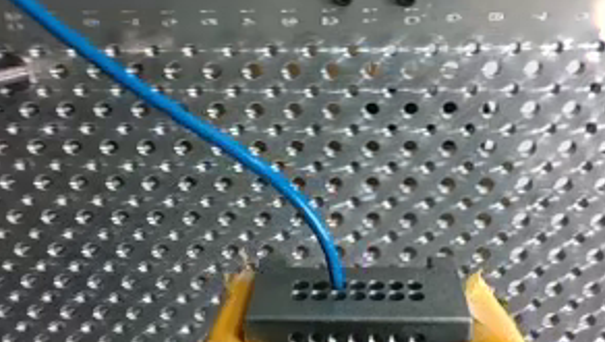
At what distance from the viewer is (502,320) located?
11.5 centimetres

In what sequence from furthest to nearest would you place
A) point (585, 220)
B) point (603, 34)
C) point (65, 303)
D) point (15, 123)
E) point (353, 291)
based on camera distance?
point (65, 303)
point (15, 123)
point (585, 220)
point (603, 34)
point (353, 291)

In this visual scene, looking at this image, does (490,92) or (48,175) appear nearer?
(490,92)

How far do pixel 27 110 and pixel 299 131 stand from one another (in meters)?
0.14

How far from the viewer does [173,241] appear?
0.36 metres

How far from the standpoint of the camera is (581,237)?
327mm

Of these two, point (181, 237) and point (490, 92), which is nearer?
point (490, 92)

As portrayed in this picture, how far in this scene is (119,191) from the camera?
13.82 inches

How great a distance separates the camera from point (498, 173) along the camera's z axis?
0.32 meters

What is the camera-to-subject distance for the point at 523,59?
30.3 cm

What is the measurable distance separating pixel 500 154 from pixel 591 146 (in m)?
0.05

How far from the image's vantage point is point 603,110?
305 millimetres

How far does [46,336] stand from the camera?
0.39 m

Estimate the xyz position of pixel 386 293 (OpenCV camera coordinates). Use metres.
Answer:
(0.016, 0.023, 0.117)

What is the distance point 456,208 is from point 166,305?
17.7 cm

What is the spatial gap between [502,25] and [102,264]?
0.25m

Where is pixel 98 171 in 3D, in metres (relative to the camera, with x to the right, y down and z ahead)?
(-0.110, 0.000, 0.349)

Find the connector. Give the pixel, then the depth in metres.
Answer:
(359, 305), 0.114 metres
